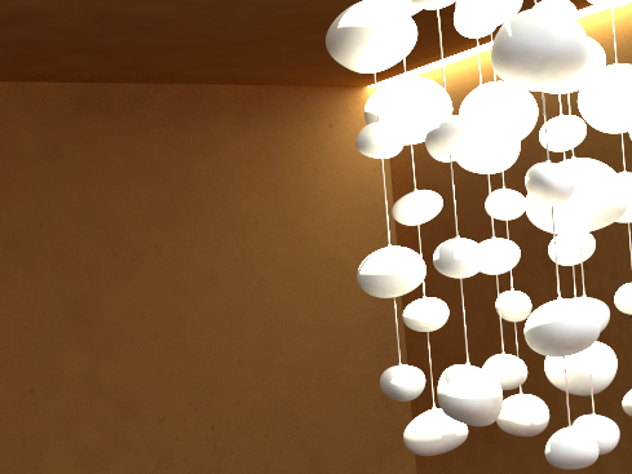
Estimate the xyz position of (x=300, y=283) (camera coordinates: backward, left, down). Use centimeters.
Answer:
(-702, 9, 29)

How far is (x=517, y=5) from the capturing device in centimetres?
217

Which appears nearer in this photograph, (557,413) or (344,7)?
(344,7)

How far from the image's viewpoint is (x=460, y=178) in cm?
674

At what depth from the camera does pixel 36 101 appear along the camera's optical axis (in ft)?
20.8

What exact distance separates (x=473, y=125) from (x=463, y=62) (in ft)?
16.0

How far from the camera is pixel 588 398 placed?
585 cm

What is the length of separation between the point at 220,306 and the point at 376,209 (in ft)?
4.10

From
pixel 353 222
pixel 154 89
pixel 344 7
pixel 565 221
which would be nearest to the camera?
pixel 565 221

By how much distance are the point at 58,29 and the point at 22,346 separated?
186 cm

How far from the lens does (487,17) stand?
191 centimetres

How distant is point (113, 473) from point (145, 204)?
1521 millimetres

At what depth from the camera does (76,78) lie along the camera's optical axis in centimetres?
633

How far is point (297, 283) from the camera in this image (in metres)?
7.02

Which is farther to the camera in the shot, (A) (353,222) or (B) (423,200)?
(A) (353,222)

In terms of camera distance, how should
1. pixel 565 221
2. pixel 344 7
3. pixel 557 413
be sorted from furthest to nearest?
pixel 557 413 > pixel 344 7 > pixel 565 221

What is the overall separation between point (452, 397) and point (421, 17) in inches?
160

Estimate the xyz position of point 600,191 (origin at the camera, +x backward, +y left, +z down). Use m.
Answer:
(-1.72, -0.43, -0.07)

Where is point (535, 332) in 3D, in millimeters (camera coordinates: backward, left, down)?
(-1581, -307, 133)

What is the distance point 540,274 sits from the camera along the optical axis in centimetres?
614

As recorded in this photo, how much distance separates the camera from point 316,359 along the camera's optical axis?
7.03 m

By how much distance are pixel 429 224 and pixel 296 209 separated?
0.82m

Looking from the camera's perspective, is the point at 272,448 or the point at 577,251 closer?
the point at 577,251
